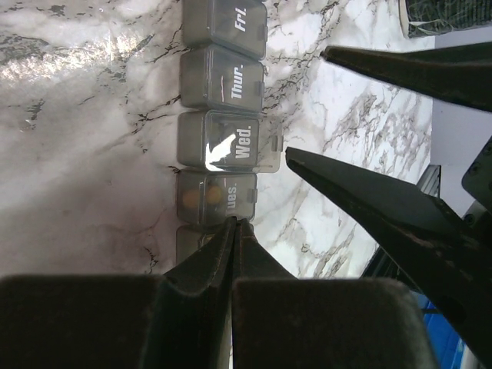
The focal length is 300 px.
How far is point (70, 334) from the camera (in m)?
0.030
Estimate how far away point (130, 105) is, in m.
0.129
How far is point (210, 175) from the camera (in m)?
0.138
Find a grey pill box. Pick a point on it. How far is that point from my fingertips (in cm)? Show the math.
Where the fingertips would meet: at (235, 226), depth ≈ 14.9 cm
Grey pill box: at (233, 24), depth ≈ 13.5 cm
Ahead = object depth - fingertip depth = 13.5 - 14.9 = -1.4 cm
Right of the fingertips ≈ 0.0 cm
Down from the fingertips ≈ -9.2 cm
Straight-line distance = √(ahead² + right² + down²) = √((-1.4)² + 0.0² + (-9.2)²) = 9.3 cm
